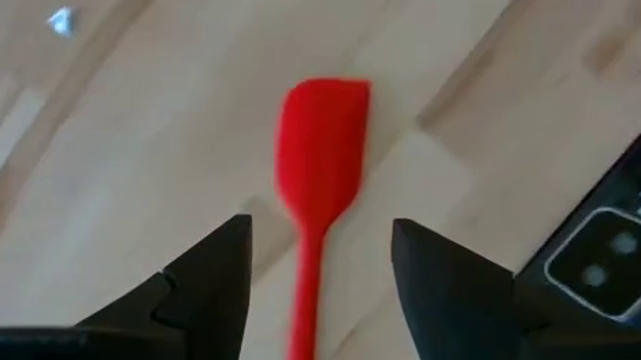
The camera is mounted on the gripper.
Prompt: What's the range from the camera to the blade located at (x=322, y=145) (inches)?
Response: 7.7 inches

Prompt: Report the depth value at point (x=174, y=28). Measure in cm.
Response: 17.7 centimeters

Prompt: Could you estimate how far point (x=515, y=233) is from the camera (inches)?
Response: 9.1 inches

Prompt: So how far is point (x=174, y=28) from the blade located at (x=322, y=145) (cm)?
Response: 8.0 centimeters

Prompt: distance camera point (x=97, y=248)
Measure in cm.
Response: 19.3 centimeters

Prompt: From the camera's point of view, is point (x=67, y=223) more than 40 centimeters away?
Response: No

